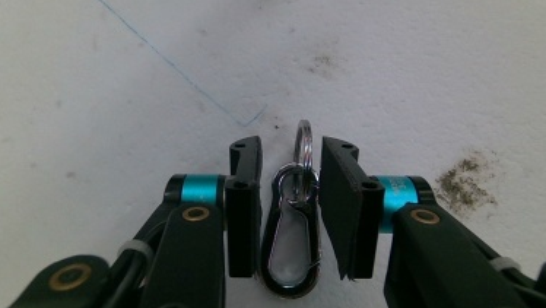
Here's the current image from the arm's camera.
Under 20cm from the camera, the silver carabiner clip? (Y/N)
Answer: Y
